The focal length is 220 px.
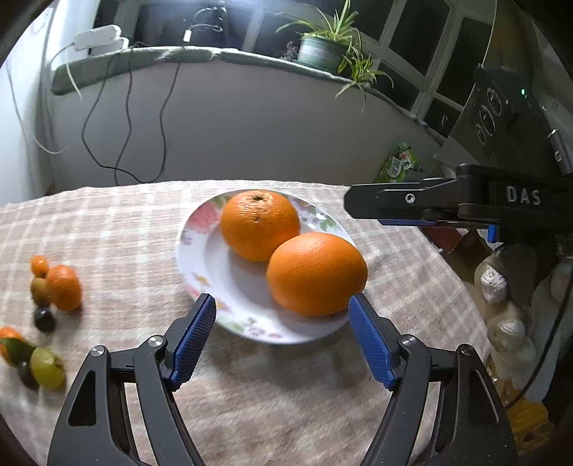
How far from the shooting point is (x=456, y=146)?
78.8cm

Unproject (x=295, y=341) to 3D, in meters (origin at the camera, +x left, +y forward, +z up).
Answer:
(-0.009, 0.141, -0.071)

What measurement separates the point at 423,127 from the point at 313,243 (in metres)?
0.954

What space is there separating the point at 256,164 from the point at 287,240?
51.1 cm

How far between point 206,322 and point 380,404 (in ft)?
0.551

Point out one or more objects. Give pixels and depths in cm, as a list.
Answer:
- floral plate (193, 258): 17.3 cm

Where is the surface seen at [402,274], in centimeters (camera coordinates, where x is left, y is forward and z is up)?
(-16.9, 27.3, -5.0)

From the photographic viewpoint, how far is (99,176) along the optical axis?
415 mm

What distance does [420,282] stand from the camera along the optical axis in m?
0.270

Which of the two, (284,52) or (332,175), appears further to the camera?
(284,52)

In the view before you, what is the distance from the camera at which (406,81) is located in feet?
4.209

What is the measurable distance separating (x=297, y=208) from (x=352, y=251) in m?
0.119

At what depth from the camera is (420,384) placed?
48 millimetres

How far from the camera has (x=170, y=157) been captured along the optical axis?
0.499 metres

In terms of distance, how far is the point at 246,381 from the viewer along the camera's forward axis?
0.138m

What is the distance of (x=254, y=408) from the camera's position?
4.83 inches

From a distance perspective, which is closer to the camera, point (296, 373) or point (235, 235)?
point (296, 373)

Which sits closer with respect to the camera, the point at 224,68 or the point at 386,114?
the point at 224,68
